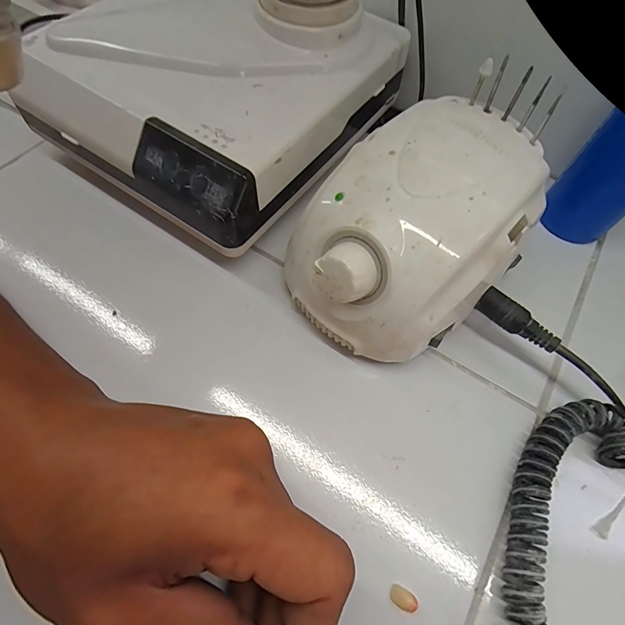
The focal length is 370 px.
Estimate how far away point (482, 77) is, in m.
0.196
